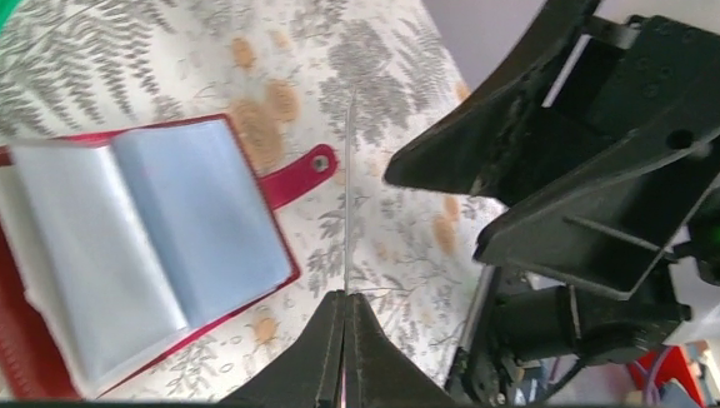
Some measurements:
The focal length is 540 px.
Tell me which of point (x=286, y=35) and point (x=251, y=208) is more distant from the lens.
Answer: point (x=286, y=35)
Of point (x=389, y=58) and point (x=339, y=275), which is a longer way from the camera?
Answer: point (x=389, y=58)
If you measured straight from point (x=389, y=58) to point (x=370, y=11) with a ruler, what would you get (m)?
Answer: 0.046m
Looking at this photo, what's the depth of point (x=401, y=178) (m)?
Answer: 0.218m
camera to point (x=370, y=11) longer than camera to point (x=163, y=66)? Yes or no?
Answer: yes
